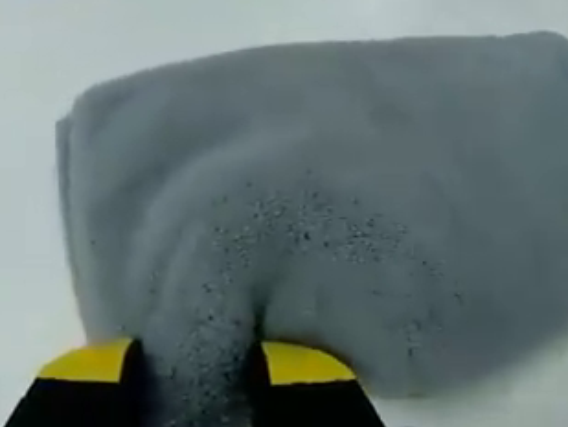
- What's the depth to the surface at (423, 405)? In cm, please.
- I'd say 12.3 cm.
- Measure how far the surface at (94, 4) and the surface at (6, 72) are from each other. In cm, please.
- 10.7 cm
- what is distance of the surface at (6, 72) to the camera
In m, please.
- It's about 0.212 m away.
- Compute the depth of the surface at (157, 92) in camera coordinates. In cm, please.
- 16.4 cm.
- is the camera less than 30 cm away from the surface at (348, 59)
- Yes.
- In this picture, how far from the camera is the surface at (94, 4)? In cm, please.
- Somewhere near 27.1 cm.
